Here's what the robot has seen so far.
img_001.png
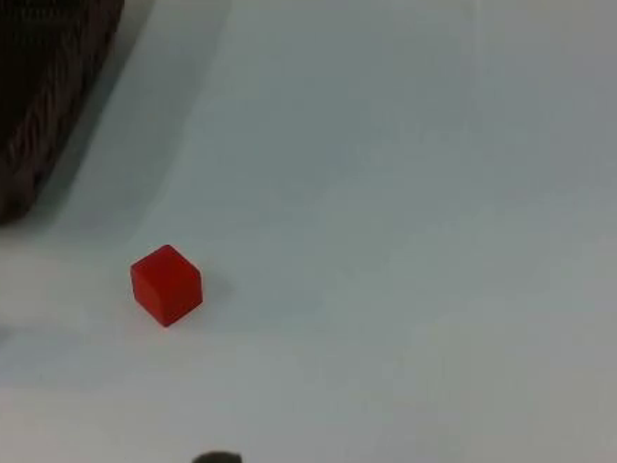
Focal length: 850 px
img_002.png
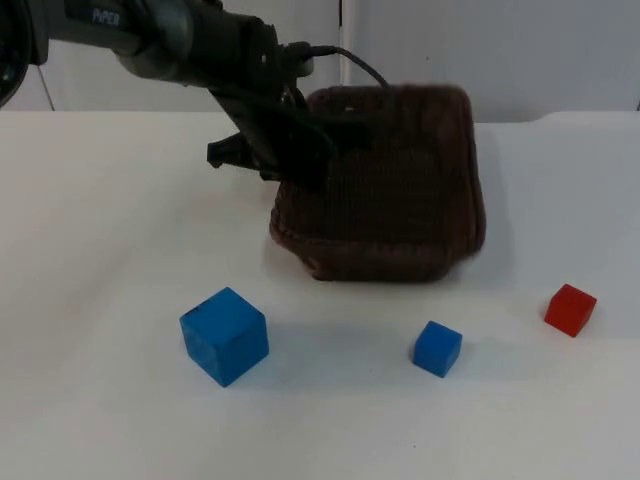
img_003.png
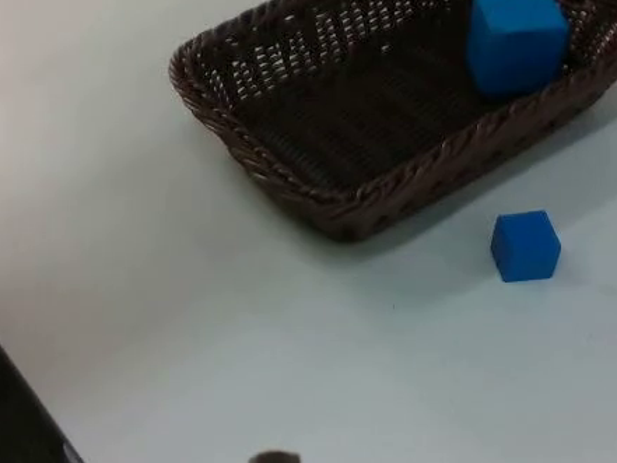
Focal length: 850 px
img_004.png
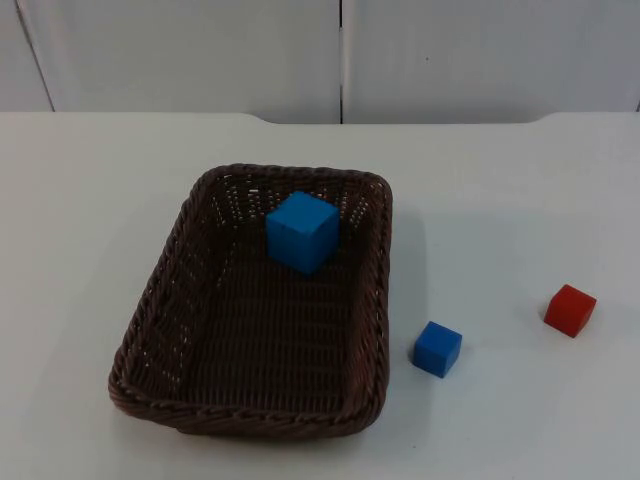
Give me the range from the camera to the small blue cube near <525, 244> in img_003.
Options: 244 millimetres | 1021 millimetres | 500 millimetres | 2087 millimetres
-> 500 millimetres
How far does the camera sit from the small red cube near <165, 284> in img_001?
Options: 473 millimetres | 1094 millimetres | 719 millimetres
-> 473 millimetres
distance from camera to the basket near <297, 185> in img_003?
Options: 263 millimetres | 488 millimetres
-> 488 millimetres
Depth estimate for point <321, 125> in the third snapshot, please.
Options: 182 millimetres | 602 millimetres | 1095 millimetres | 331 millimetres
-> 602 millimetres
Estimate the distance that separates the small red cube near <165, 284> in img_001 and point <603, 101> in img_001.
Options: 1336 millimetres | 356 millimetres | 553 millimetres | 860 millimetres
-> 356 millimetres
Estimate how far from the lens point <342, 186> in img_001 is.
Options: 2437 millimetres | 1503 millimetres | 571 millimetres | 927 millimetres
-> 571 millimetres
